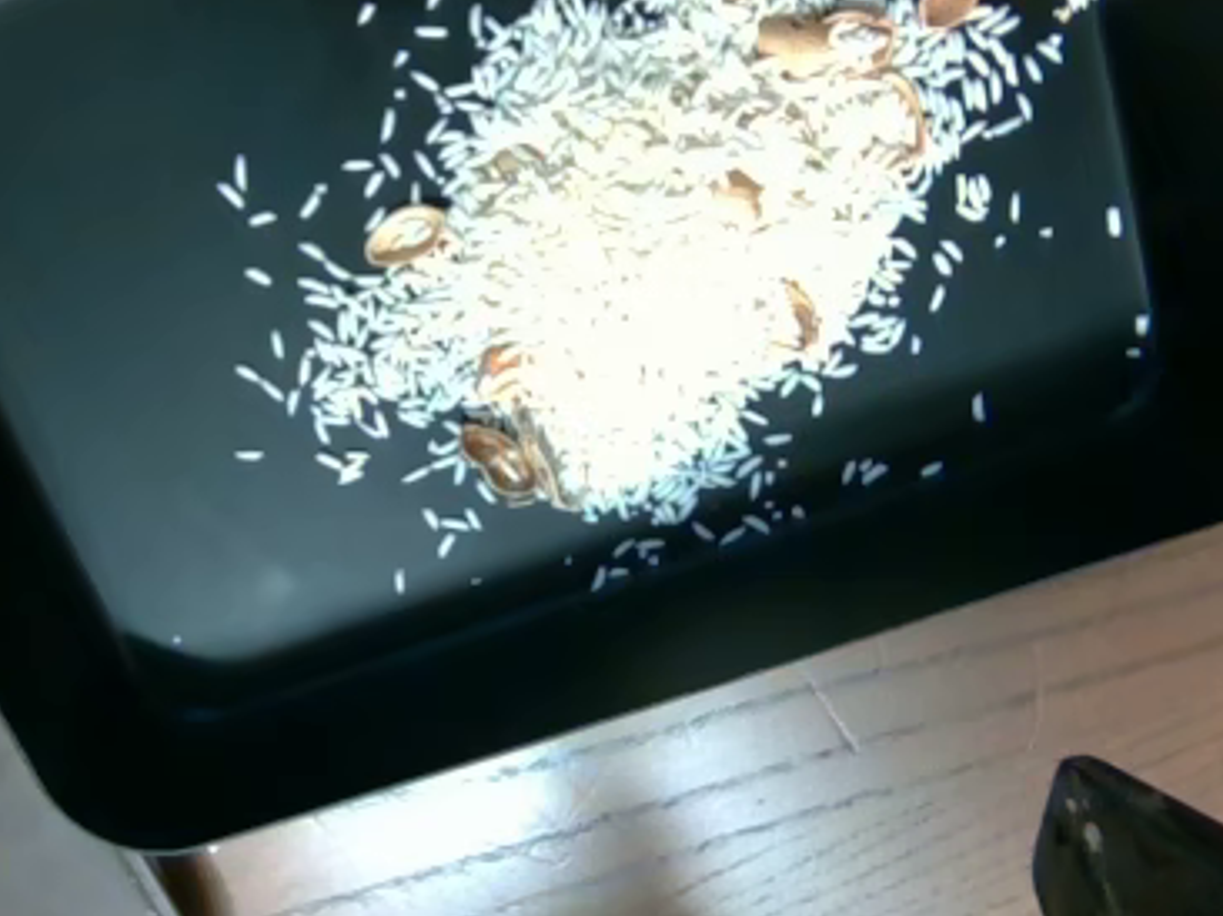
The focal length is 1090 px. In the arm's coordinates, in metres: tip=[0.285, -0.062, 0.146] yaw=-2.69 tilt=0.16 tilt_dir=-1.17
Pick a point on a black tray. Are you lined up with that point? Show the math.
Black tray: pixel (5, 11)
Spot straight below the gripper: (479, 434)
Error right in the picture ~ -0.098 m
Error up in the picture ~ 0.090 m
Picture right, in the arm's axes = (cos(yaw), sin(yaw)) = (cos(-2.69), sin(-2.69)) = (-0.900, -0.436)
Picture up, in the arm's axes = (-sin(yaw), cos(yaw)) = (0.436, -0.900)
Move = error right * picture right + error up * picture up = -0.098 * (-0.900, -0.436) + 0.090 * (0.436, -0.900) = (0.127, -0.038) m
New position = tip + move = (0.285, -0.062) + (0.127, -0.038) = (0.412, -0.100) m
Distance to move = sqrt(0.127**2 + (-0.038)**2) = 0.133 m
Lined up (within 0.02 m)? 0.133 >= 0.02, so no
